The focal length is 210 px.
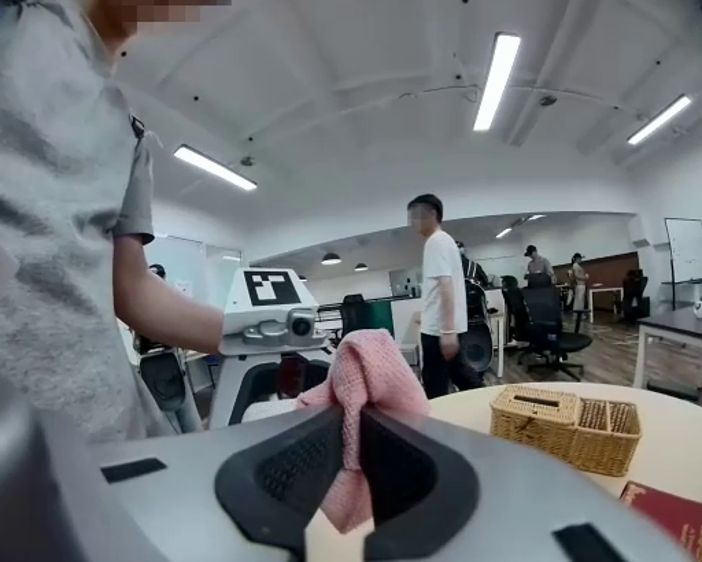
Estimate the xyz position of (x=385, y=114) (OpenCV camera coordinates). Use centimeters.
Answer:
(49.1, -246.2, 262.9)

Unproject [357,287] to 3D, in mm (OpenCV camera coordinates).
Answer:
(160, 158, 5402)

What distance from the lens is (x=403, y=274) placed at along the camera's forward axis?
5038mm

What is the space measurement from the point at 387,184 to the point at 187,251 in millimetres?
3629

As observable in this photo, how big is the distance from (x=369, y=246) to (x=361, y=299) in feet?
7.339

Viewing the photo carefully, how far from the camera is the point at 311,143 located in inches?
122.06

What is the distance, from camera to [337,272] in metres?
5.541

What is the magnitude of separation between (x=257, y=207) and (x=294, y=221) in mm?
1033

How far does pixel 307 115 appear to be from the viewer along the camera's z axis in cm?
252.7

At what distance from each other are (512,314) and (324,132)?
3794 millimetres

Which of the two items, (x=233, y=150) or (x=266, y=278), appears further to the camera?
(x=233, y=150)

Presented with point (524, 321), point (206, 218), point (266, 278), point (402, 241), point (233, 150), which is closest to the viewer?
point (266, 278)

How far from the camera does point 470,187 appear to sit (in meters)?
3.017

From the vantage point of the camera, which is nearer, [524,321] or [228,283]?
[524,321]

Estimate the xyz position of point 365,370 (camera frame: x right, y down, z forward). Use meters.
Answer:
(0.008, 0.048, 0.103)

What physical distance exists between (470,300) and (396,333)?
1793 millimetres

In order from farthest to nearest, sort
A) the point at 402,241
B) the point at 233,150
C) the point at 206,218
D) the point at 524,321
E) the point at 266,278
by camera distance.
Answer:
the point at 402,241 → the point at 206,218 → the point at 233,150 → the point at 524,321 → the point at 266,278

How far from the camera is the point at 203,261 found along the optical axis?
132.87 inches

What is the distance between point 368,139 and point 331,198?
3.940 feet

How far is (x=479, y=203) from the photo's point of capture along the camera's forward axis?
117.61 inches

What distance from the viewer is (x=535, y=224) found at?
3.852 metres

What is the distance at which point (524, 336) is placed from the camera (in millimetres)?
2157

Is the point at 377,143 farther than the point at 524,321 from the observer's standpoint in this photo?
Yes
